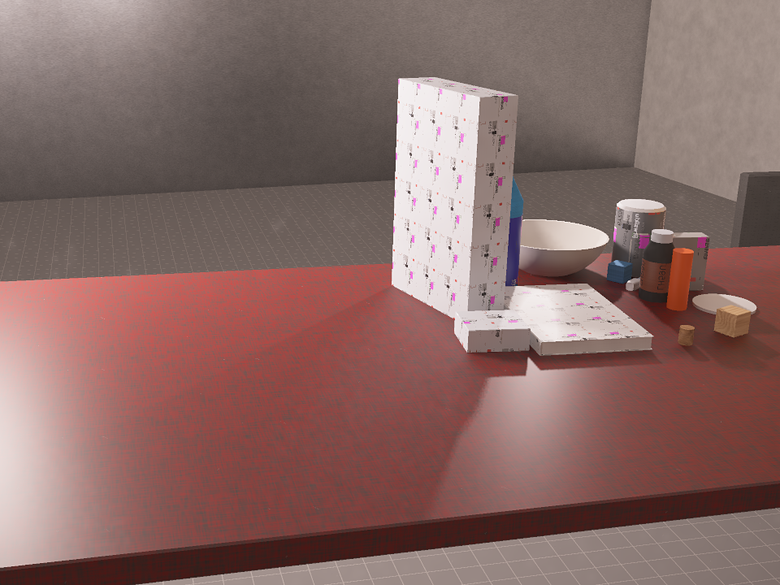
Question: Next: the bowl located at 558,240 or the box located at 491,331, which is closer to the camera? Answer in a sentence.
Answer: The nearer to the camera, of the bowl located at 558,240 and the box located at 491,331, is the box.

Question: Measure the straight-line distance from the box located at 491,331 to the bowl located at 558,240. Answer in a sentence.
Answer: The Euclidean distance from the box located at 491,331 to the bowl located at 558,240 measures 0.46 m.

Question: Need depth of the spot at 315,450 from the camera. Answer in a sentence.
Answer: Along the camera's viewing axis, the spot at 315,450 is 1.03 m out.

